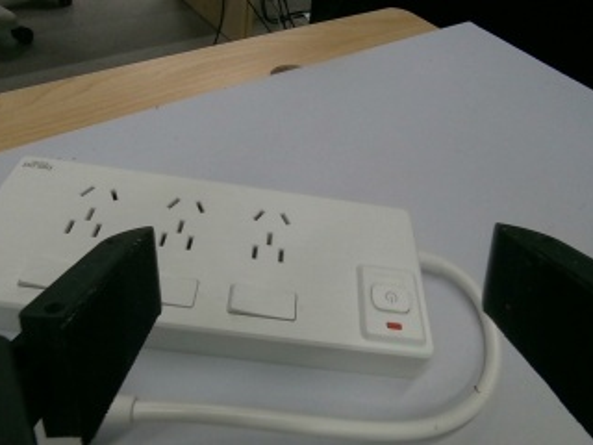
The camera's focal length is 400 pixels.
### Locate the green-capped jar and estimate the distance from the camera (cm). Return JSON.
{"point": null, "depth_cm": null}

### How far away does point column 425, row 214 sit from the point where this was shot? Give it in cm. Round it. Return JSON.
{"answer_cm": 26}

